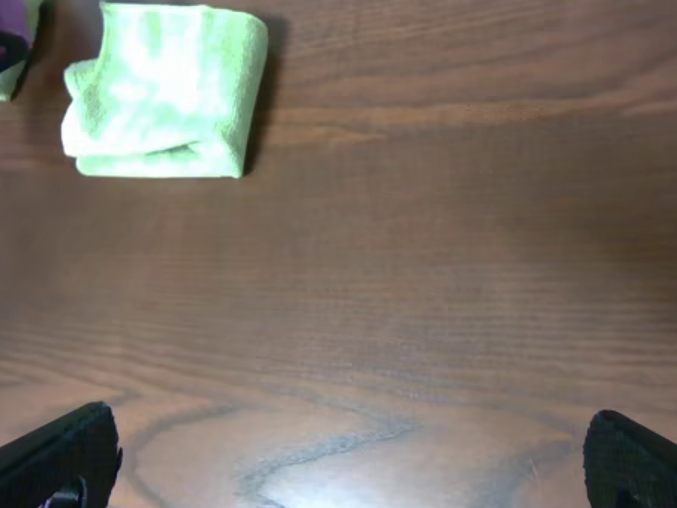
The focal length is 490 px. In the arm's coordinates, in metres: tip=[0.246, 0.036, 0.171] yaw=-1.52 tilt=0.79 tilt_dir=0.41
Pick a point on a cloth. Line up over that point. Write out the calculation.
Cloth: pixel (158, 120)
Spot straight below the gripper: (465, 429)
Error right in the image ≈ -0.190 m
Error up in the image ≈ 0.203 m
Image right, in the arm's axes = (cos(yaw), sin(yaw)) = (cos(-1.52), sin(-1.52)) = (0.051, -0.999)
Image up, in the arm's axes = (-sin(yaw), cos(yaw)) = (0.999, 0.051)
Move = error right · image right + error up · image up = -0.190 · (0.051, -0.999) + 0.203 · (0.999, 0.051) = (0.193, 0.200) m
Goal = tip + move = (0.246, 0.036) + (0.193, 0.200) = (0.439, 0.236) m
Distance to move = √(0.193² + 0.200²) = 0.278 m
Lined up before moving (within 0.02 m)? 0.278 ≥ 0.02, so no
